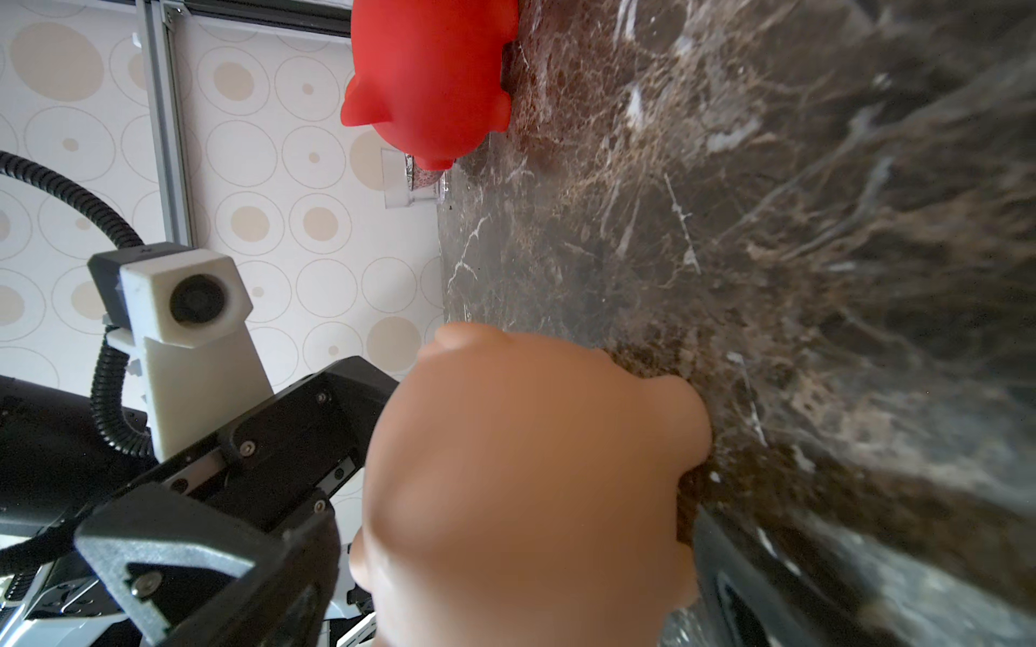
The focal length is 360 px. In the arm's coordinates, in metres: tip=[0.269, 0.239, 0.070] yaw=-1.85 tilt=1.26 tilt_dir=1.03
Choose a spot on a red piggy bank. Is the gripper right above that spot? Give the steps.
Red piggy bank: at (431, 79)
Going straight down, the gripper lands at: (708, 481)
Error right in the picture ≈ -0.175 m
Error up in the picture ≈ 0.158 m
Picture right, in the arm's axes = (cos(yaw), sin(yaw)) = (cos(-1.85), sin(-1.85)) = (-0.276, -0.961)
Picture up, in the arm's axes = (-sin(yaw), cos(yaw)) = (0.961, -0.276)
Move = error right * picture right + error up * picture up = -0.175 * (-0.276, -0.961) + 0.158 * (0.961, -0.276) = (0.200, 0.125) m
New position = tip + move = (0.269, 0.239) + (0.200, 0.125) = (0.469, 0.364) m
Length of the move = sqrt(0.200^2 + 0.125^2) = 0.236 m
Lined up (within 0.02 m)? 0.236 >= 0.02, so no
